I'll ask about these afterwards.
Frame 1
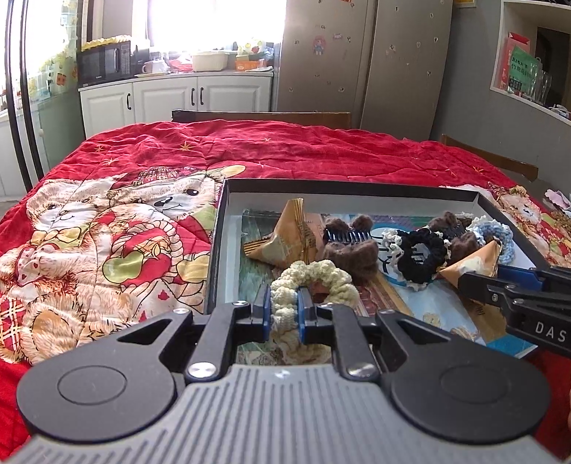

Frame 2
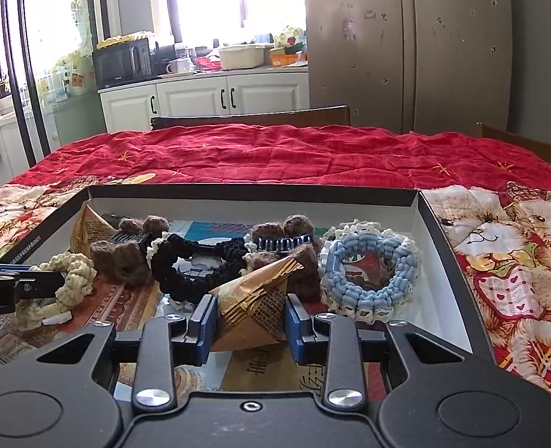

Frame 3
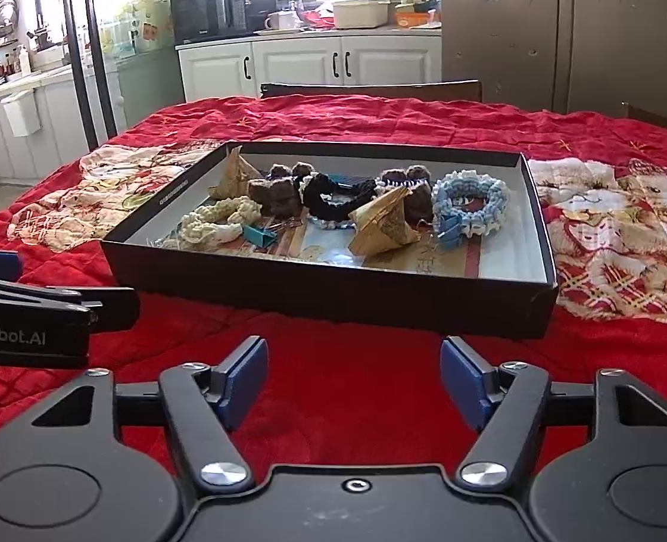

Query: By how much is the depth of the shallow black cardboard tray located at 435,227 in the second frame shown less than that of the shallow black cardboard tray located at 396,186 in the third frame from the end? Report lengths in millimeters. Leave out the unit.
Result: 66
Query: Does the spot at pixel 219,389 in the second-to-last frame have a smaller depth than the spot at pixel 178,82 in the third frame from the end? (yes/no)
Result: yes
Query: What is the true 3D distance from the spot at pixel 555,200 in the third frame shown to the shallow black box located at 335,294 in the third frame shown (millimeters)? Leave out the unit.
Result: 259
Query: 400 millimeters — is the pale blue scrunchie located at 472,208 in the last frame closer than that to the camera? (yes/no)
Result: yes
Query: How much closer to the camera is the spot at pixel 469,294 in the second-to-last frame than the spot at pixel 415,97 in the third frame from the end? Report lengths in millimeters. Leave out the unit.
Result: 1087
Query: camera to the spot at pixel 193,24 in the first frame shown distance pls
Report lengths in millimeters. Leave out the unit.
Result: 1525
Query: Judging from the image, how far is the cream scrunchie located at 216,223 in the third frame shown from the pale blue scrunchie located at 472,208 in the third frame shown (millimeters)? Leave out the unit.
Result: 216
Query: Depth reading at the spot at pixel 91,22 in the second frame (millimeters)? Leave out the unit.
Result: 1712
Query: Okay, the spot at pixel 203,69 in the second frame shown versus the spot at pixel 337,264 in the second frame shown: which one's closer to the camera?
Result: spot at pixel 337,264 in the second frame shown
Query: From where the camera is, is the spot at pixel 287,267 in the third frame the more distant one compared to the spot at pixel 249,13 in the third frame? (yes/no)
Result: no
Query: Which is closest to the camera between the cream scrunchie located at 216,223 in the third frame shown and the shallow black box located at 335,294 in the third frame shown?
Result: shallow black box
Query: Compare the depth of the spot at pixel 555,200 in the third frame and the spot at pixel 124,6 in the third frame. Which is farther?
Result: spot at pixel 124,6 in the third frame
